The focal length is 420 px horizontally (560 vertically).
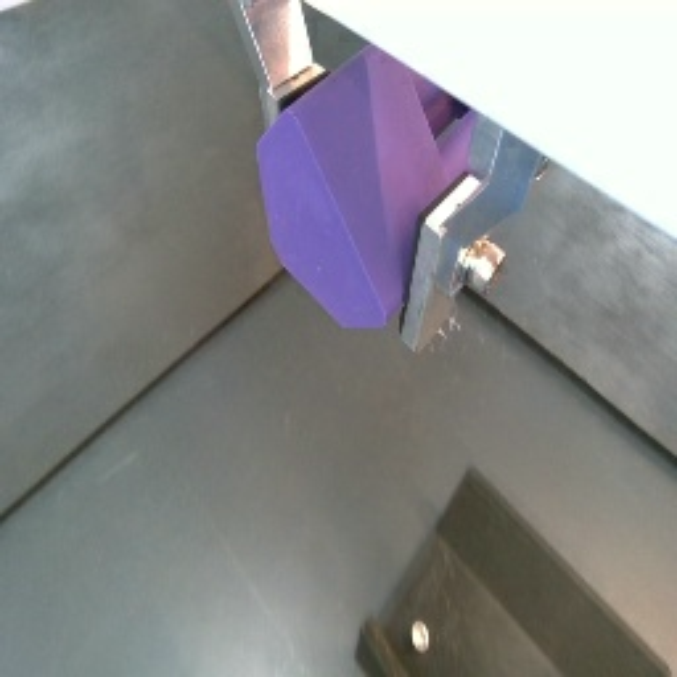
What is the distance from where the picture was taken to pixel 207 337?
345 mm

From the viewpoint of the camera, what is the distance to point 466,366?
1.096 ft

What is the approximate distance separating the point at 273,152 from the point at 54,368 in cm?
24.7

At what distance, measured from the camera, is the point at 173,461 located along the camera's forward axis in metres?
0.299

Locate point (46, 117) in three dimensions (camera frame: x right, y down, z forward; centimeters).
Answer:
(-19.4, -11.5, 28.0)

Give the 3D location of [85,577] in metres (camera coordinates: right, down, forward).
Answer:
(-0.157, 0.114, 0.263)

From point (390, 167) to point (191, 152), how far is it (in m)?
0.252

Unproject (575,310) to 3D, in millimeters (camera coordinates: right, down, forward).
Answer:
(189, -18, 318)

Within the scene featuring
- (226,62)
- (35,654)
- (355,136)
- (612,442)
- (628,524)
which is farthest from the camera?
(226,62)

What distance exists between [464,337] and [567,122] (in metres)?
0.293

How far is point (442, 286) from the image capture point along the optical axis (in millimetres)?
117

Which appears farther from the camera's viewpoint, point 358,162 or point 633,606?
point 633,606

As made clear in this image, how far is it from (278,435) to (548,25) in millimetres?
271

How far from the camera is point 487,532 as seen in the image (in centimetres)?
24.9

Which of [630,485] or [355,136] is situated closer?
[355,136]

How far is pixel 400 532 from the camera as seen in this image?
0.901 feet

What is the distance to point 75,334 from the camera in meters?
0.293

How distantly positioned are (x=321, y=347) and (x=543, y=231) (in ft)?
0.631

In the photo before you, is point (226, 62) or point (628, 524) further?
point (226, 62)

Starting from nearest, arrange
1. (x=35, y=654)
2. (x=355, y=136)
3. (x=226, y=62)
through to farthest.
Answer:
(x=355, y=136)
(x=35, y=654)
(x=226, y=62)

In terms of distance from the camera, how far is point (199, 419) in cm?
31.4

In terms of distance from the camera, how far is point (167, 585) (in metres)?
0.261

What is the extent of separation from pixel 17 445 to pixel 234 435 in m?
0.144
